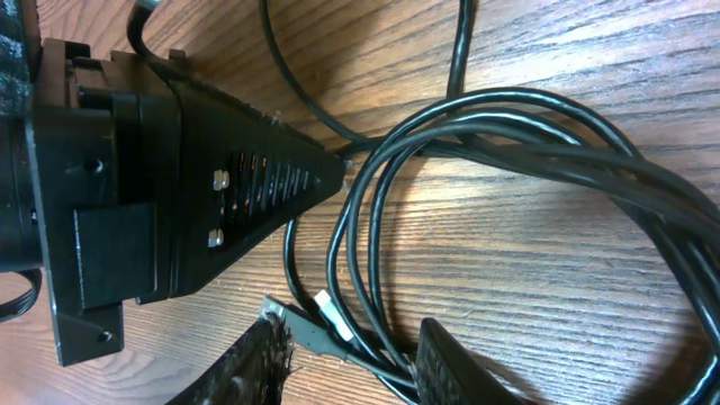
Distance of the silvery plug seen at (329,315) relative to the spot at (353,64)?
a: 0.21 metres
b: 0.07 metres
c: 0.04 metres
d: 0.12 metres
d
Could you estimate how far the silvery plug seen at (329,315) is from the camera?
a: 0.18 metres
b: 0.12 metres
a
The spot at (320,180) and the spot at (408,368): distance?
a: 0.02 metres
b: 0.05 metres
c: 0.09 metres
c
Which is the more distant of the spot at (70,227) and the spot at (320,180)?
a: the spot at (320,180)
b: the spot at (70,227)
a
Which is nearest the camera out of the spot at (286,302) and the spot at (408,368)?
a: the spot at (286,302)
b: the spot at (408,368)
b
